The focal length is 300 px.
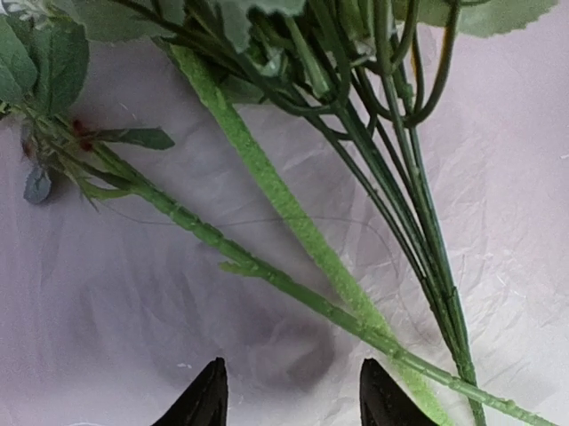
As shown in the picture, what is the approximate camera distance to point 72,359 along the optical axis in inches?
4.32

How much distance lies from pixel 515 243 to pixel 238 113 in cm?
12.6

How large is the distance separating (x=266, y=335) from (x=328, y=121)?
82 millimetres

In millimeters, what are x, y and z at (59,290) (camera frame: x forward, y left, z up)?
(111, 110, -34)

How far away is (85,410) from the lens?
0.358 ft

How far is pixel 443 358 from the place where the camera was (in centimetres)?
10.2

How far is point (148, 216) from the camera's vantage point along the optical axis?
0.109 m

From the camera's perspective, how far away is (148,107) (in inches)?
4.32

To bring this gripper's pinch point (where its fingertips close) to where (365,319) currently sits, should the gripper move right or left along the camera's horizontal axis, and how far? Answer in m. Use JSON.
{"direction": "right", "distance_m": 0.027}

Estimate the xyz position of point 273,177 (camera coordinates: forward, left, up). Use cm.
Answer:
(10.6, 0.6, 1.5)

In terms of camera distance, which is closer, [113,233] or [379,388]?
[379,388]

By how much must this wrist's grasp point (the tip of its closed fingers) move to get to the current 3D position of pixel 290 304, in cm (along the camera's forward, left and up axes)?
(1.3, 0.1, 2.2)

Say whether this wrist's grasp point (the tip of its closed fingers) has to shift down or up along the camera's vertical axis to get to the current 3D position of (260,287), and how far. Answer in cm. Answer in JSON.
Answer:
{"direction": "up", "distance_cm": 2.8}

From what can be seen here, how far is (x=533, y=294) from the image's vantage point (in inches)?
4.00

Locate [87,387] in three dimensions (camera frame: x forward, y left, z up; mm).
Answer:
(109, 101, -84)

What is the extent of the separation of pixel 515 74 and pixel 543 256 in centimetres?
8.7

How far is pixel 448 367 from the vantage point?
0.335 ft

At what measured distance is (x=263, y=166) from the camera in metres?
0.106

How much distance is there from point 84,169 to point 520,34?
221 mm

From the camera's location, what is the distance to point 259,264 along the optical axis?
106 millimetres

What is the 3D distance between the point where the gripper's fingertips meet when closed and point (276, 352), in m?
0.015

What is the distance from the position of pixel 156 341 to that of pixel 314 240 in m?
0.077

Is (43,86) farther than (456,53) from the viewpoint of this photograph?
No

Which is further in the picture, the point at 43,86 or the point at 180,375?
the point at 180,375

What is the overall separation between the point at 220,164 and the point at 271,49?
0.178 feet
